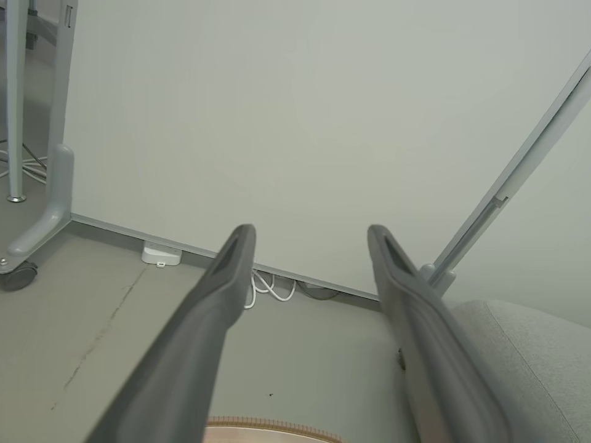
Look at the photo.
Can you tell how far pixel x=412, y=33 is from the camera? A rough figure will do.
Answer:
55 cm
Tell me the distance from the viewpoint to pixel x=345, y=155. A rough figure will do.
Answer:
68 cm
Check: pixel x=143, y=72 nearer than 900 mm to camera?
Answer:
yes
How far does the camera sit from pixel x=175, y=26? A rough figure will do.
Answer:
55 cm
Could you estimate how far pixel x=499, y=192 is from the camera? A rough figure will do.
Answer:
75 cm
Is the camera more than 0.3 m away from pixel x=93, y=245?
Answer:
yes
